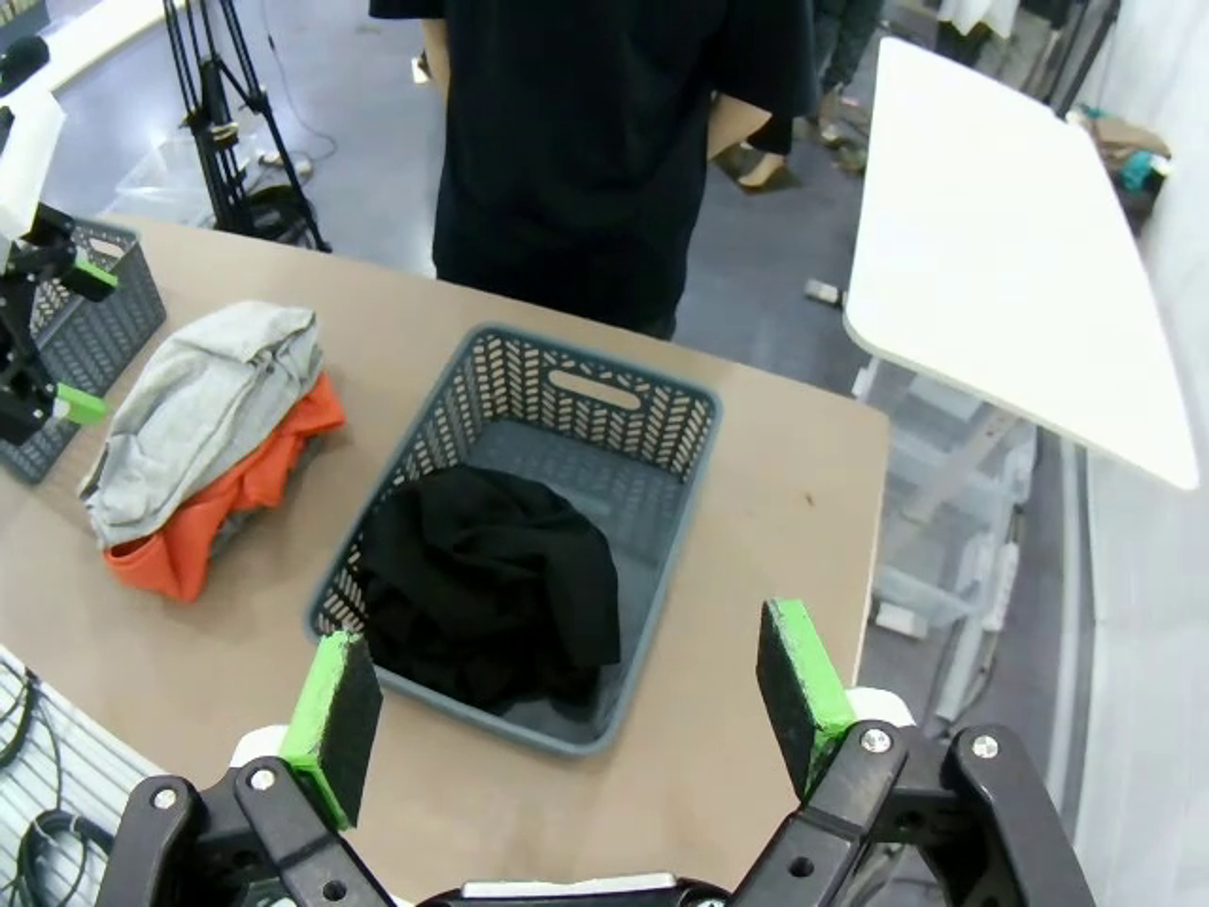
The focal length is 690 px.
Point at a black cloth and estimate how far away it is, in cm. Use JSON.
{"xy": [488, 577], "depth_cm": 44.8}
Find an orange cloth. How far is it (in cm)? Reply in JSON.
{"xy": [165, 562], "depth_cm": 50.5}
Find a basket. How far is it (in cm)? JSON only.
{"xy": [586, 424], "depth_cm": 62.6}
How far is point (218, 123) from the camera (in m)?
1.333
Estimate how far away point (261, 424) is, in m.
0.553
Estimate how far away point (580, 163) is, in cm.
66.1
